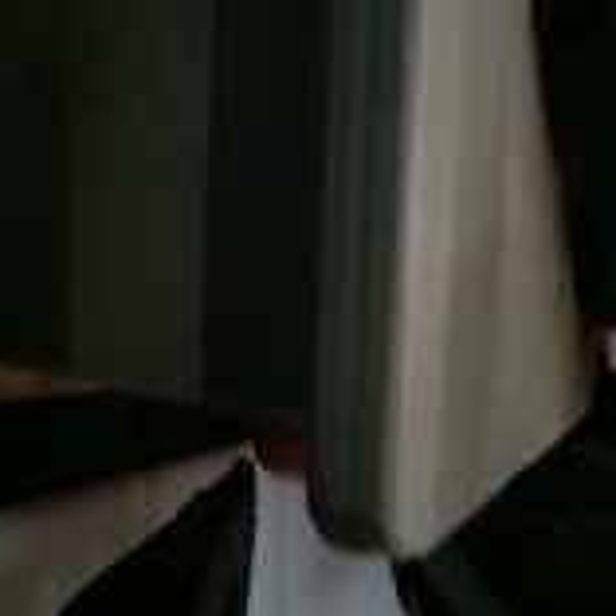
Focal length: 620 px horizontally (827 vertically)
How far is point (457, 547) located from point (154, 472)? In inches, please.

3.2 in.

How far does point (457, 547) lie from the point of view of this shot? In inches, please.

3.6 in.

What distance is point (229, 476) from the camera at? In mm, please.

126 mm.

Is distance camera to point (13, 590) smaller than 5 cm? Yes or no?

No.

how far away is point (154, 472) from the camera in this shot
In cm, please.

14.8 cm.

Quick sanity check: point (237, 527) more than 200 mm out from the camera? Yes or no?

No.

